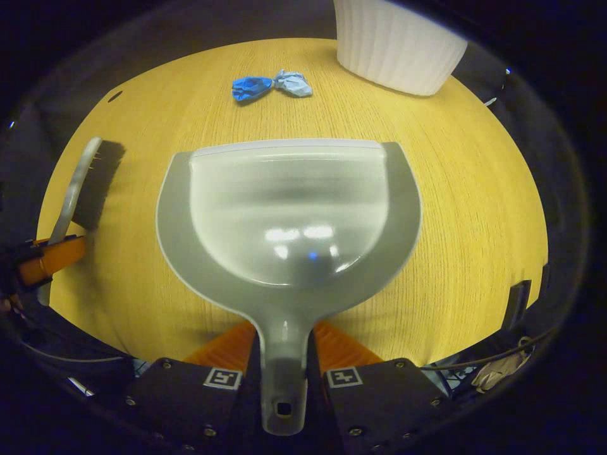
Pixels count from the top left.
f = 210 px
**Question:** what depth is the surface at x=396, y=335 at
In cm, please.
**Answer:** About 13.5 centimetres from the camera.

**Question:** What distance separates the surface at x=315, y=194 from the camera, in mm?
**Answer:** Roughly 155 millimetres.

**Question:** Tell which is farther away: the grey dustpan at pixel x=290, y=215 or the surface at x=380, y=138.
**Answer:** It would be the surface at x=380, y=138.

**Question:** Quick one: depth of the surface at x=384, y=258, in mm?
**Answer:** Somewhere near 134 millimetres.

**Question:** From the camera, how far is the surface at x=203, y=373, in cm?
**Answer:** I'd estimate 5.6 centimetres.

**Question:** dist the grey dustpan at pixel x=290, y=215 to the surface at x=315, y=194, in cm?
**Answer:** Approximately 2.7 centimetres.

